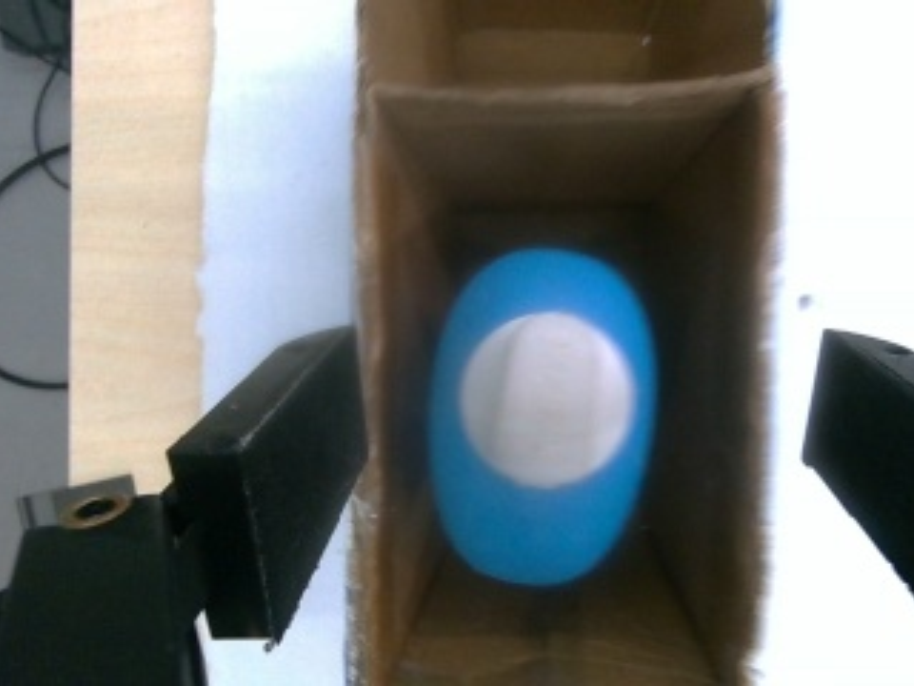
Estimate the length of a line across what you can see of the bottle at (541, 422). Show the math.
True size ≈ 7.8 cm
Endpoints: (530, 585), (553, 251)
Apparent size = sqrt((553 - 530)^2 + (585 - 251)^2) = 335 px
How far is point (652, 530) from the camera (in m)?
0.236
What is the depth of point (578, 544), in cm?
14.1
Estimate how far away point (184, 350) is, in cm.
32.7
